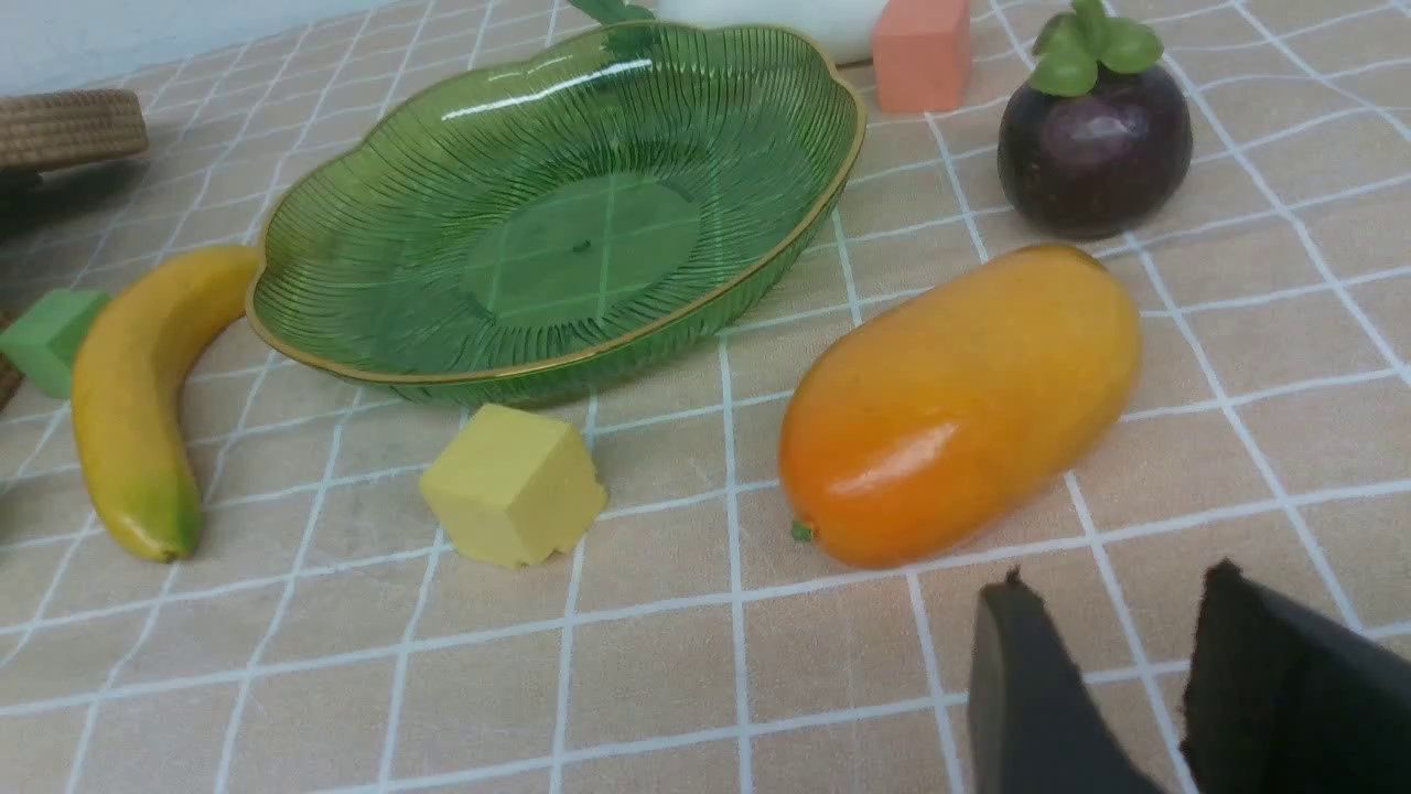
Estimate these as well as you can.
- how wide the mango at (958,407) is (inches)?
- Something like 2.5in.
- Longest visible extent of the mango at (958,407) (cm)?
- It measures roughly 10.8cm.
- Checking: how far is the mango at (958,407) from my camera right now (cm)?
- 24.2cm, roughly.
